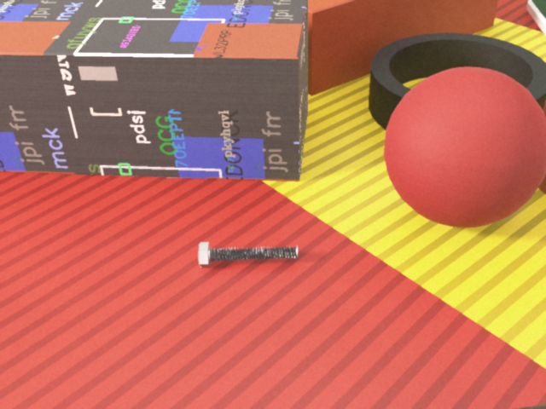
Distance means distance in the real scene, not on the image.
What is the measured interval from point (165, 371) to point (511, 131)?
0.15m

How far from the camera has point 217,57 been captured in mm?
277

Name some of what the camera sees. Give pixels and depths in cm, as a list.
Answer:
- ball (467, 147): 23.9 cm

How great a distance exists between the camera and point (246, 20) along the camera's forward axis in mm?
308

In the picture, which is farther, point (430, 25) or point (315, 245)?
point (430, 25)

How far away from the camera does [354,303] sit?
0.817 ft

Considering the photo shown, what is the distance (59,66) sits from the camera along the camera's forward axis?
0.943 ft

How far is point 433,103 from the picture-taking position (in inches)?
9.79

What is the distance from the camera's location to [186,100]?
29.2cm

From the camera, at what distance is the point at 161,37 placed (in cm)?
29.4

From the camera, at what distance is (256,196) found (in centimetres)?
30.6

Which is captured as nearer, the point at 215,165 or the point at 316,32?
the point at 215,165

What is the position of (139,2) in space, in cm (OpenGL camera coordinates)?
(-6.8, 10.4, -33.1)

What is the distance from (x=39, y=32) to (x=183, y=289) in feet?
0.47

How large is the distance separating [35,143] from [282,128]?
12.2 cm

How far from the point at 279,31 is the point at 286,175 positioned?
0.219ft

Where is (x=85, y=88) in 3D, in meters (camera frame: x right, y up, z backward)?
(-0.085, 0.053, -0.293)

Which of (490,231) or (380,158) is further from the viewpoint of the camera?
(380,158)
